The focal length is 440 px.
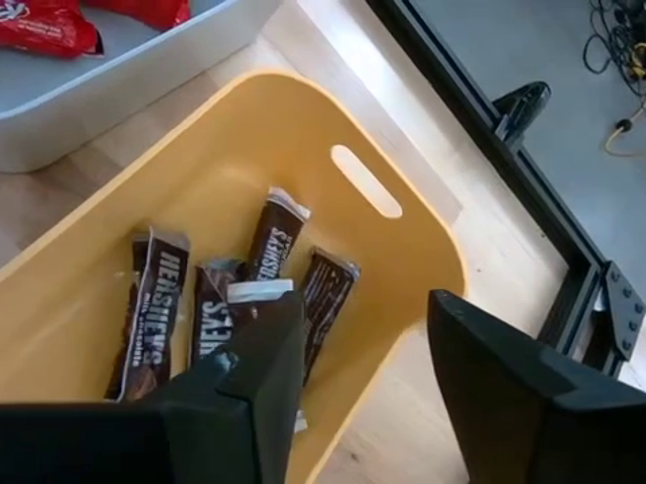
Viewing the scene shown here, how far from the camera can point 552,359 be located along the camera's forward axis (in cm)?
6.9

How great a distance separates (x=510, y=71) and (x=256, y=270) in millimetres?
1922

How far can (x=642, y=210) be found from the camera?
82.00 inches

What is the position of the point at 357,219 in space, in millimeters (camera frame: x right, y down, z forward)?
(18, -12, 234)

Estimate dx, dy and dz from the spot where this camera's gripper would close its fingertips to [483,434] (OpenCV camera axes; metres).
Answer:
(0.015, 0.017, -0.032)

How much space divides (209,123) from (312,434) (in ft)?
0.480

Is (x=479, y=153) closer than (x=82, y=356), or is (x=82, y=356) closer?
(x=82, y=356)

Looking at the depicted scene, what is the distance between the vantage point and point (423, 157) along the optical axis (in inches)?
12.46

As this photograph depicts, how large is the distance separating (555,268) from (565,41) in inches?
85.64

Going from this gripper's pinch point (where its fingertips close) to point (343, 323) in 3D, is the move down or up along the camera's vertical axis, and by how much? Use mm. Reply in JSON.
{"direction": "down", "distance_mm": 29}

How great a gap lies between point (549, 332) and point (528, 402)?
0.312 metres

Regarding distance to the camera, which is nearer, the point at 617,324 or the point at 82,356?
the point at 82,356

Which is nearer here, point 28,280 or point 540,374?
point 540,374

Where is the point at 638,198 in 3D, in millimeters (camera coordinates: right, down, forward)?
(1551, -215, 2090)

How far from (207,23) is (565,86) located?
223.4cm

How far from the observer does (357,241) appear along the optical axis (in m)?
0.246

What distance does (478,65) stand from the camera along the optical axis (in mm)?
1713

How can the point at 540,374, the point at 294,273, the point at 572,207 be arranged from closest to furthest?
the point at 540,374, the point at 294,273, the point at 572,207

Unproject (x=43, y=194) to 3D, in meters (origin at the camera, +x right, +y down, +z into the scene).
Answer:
(-0.129, -0.022, 0.204)

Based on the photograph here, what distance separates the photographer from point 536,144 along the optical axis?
178.9 cm

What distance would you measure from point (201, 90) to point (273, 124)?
6.7 cm

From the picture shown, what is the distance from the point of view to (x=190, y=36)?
0.176m

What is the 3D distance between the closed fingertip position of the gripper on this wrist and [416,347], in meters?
0.190

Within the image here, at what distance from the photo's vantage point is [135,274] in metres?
0.203

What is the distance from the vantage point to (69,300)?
0.197 metres

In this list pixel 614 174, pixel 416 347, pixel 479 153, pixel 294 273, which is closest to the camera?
pixel 294 273

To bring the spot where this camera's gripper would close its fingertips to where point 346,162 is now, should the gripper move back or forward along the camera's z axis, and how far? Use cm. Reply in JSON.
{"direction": "forward", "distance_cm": 10.6}
